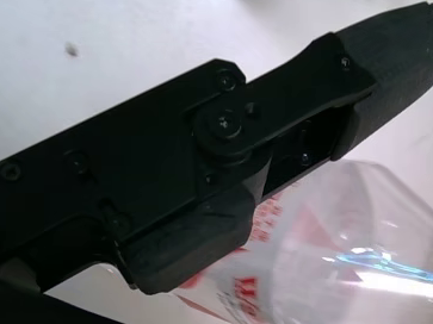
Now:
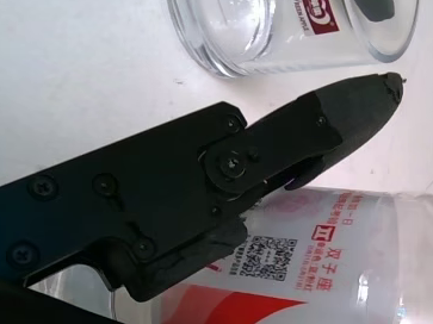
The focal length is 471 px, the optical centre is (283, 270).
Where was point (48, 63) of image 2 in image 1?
out of view
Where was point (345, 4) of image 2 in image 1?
out of view
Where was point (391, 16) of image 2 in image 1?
out of view
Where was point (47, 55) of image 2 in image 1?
out of view
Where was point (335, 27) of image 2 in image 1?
out of view
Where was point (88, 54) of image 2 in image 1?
out of view
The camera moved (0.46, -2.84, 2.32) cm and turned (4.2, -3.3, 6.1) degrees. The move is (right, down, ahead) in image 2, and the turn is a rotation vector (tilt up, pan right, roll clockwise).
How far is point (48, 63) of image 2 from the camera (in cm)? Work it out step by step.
Match in image 1: out of view, so can't triangulate
Estimated depth ≈ 15.6 cm
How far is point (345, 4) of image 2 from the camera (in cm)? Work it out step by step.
Match in image 1: out of view, so can't triangulate
Estimated depth ≈ 15.5 cm
